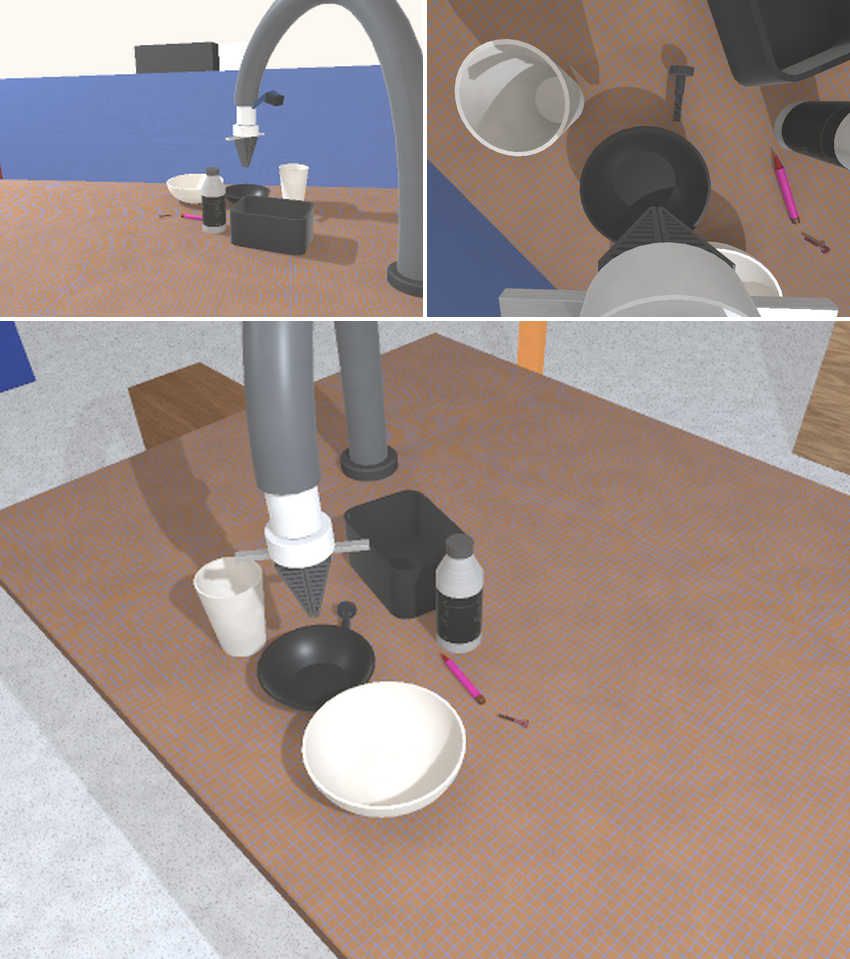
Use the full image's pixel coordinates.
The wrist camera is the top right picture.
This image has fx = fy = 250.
How far would the fingers have to move in a straight line to touch the cup?
The separation between the fingertips and the cup measures 16.5 cm.
Checking alignment with the bolt at x=679, y=87: does the arm go left or right?
From the hand's current position, the bolt at x=679, y=87 is to the right.
Give me the fingertip distance to the bowl at x=643, y=179.
The gap from the gripper tips to the bowl at x=643, y=179 is around 10.3 cm.
What's the along-axis gap between the gripper tips and the bolt at x=679, y=87?
Measured along the approach axis, the fingertips are short of the bolt at x=679, y=87 by 9.0 cm.
